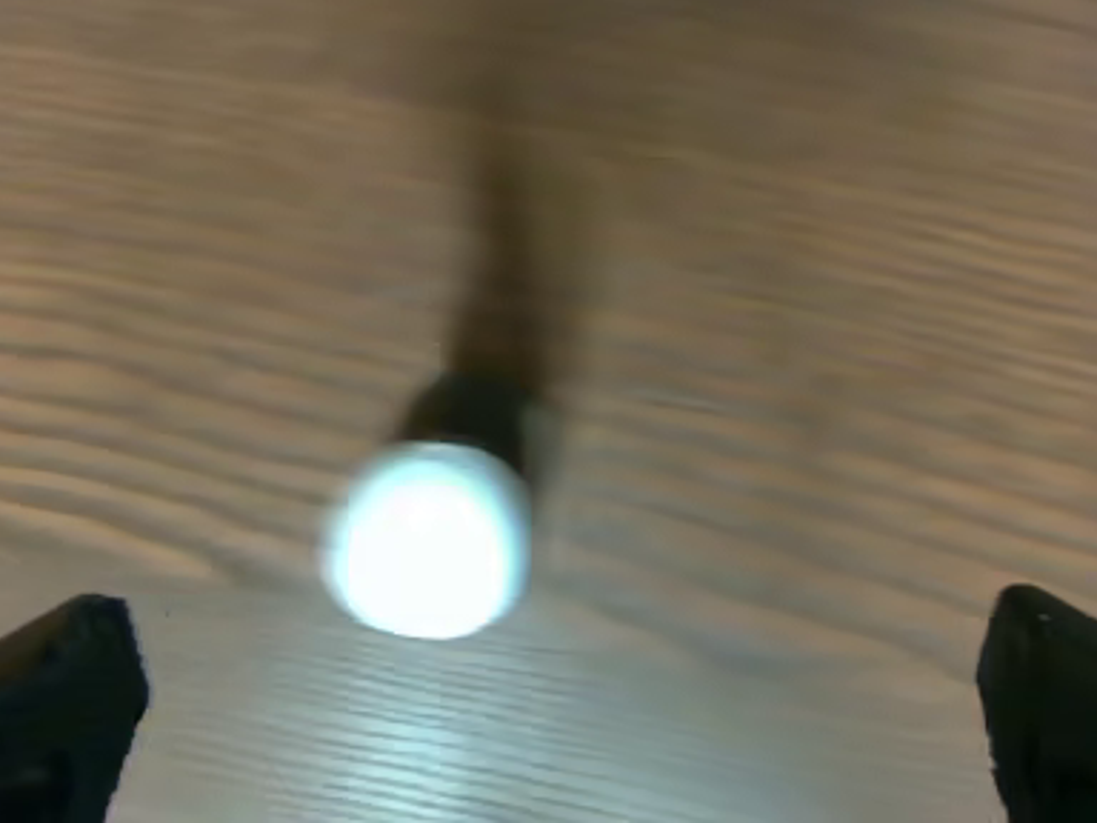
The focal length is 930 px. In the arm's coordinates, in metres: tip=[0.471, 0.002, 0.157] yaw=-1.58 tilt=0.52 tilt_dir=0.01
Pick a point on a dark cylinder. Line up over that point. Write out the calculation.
Dark cylinder: at (432, 530)
Where the gripper would land: (536, 534)
Offset right in the image: about -0.017 m
Offset up in the image: about 0.003 m
Image right, in the arm's axes = (cos(yaw), sin(yaw)) = (cos(-1.58), sin(-1.58)) = (-0.009, -1.000)
Image up, in the arm's axes = (-sin(yaw), cos(yaw)) = (1.000, -0.009)
Move = offset right * image right + offset up * image up = -0.017 * (-0.009, -1.000) + 0.003 * (1.000, -0.009) = (0.003, 0.017) m
Goal = tip + move = (0.471, 0.002) + (0.003, 0.017) = (0.474, 0.019) m
Distance to move = sqrt(0.003^2 + 0.017^2) = 0.017 m
Lined up before moving (within 0.02 m)? 0.017 < 0.02, so yes
